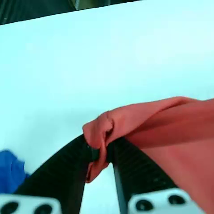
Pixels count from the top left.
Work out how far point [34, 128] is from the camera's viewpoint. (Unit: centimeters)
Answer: 34.2 cm
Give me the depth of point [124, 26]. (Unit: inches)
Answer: 14.9 in
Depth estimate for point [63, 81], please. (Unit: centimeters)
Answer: 36.5 cm
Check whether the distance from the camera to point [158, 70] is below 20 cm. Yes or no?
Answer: No
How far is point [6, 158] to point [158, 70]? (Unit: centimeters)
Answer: 26.8 cm
